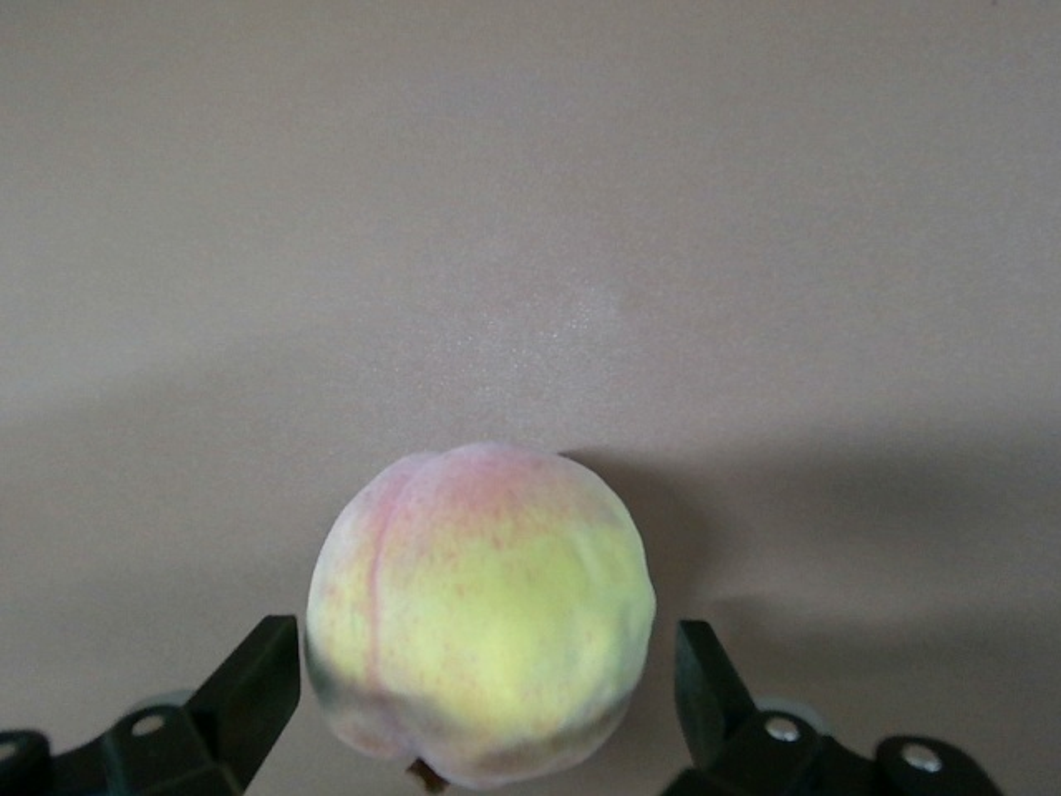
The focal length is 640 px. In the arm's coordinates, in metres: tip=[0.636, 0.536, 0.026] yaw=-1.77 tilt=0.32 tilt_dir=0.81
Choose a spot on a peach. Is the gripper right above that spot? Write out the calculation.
Peach: pixel (481, 612)
Spot straight below the gripper: (492, 634)
Gap right in the image ≈ 0.013 m
Gap up in the image ≈ 0.017 m
Image right, in the arm's axes = (cos(yaw), sin(yaw)) = (cos(-1.77), sin(-1.77)) = (-0.198, -0.980)
Image up, in the arm's axes = (-sin(yaw), cos(yaw)) = (0.980, -0.198)
Move = gap right × image right + gap up × image up = 0.013 × (-0.198, -0.980) + 0.017 × (0.980, -0.198) = (0.014, -0.016) m
New position = tip + move = (0.636, 0.536) + (0.014, -0.016) = (0.650, 0.520) m
Length of the move = √(0.014² + (-0.016)²) = 0.021 m
Lined up (within 0.02 m)? 0.021 ≥ 0.02, so no
